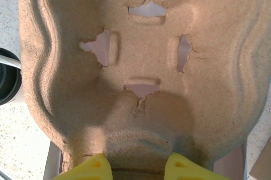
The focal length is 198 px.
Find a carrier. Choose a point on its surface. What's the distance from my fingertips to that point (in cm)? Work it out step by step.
Where the fingertips would meet: pixel (138, 166), depth ≈ 9.3 cm
Carrier: pixel (145, 56), depth ≈ 11.8 cm
Forward = object depth - fingertip depth = 11.8 - 9.3 = 2.5 cm
Right of the fingertips ≈ 0.4 cm
Down from the fingertips ≈ -5.7 cm
Total distance = sqrt(forward^2 + right^2 + down^2) = sqrt(2.5^2 + 0.4^2 + (-5.7)^2) = 6.2 cm
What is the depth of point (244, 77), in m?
0.080
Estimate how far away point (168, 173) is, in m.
0.072
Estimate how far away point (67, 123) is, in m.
0.091
